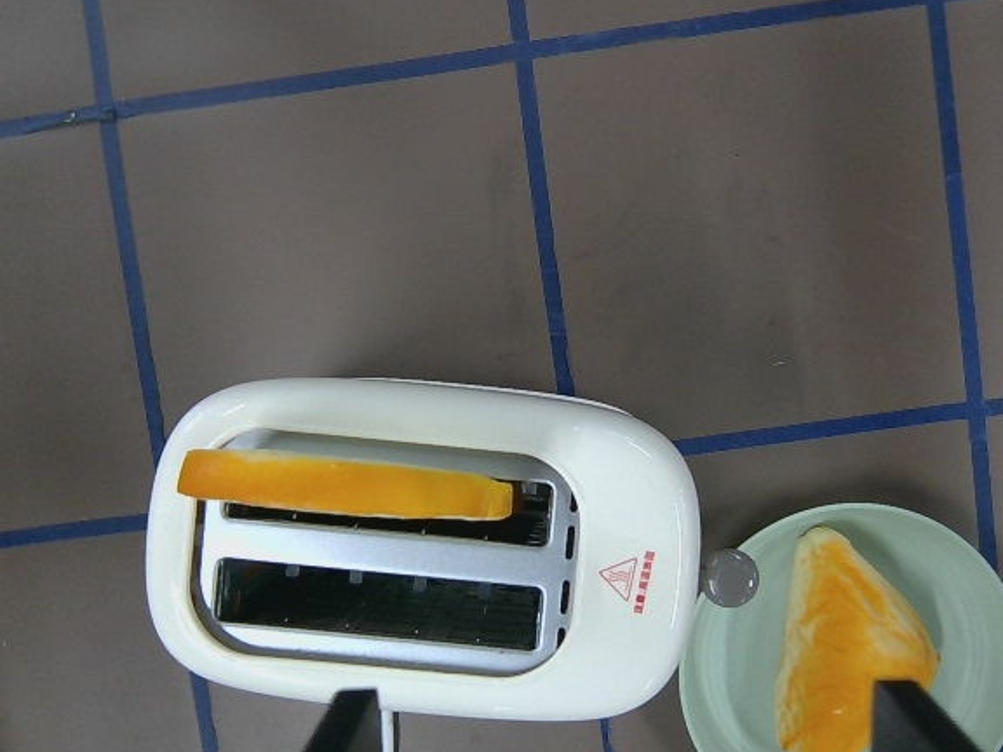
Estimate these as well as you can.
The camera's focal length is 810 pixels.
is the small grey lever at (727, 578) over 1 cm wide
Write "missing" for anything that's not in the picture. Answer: Yes
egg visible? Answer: No
